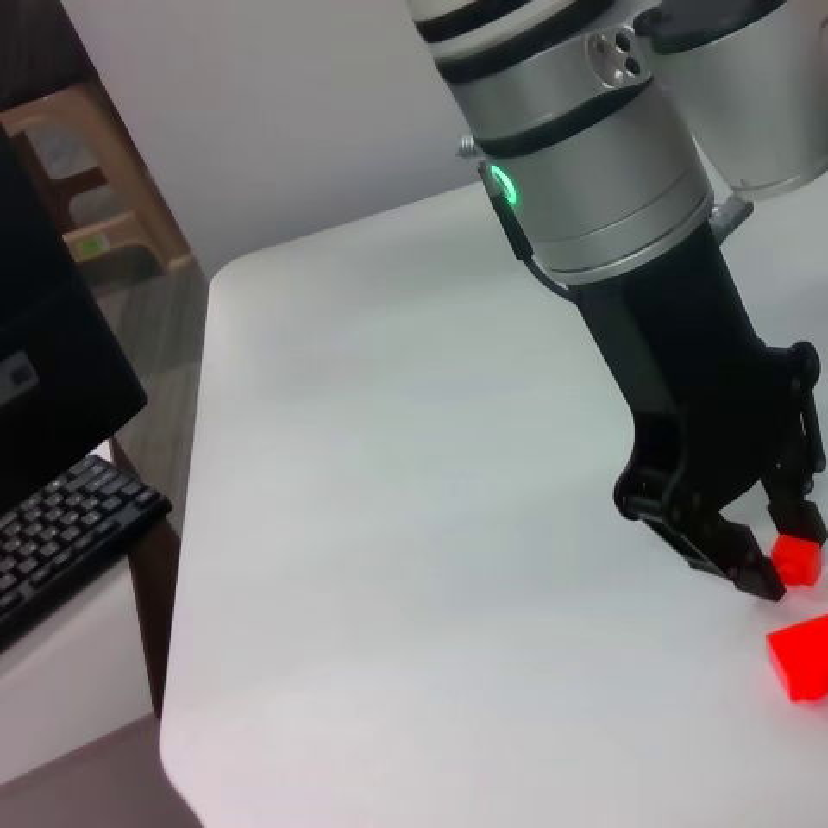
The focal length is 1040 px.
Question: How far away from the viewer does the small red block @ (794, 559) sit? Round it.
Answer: About 39 centimeters

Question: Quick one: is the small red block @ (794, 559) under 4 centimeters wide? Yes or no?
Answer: Yes

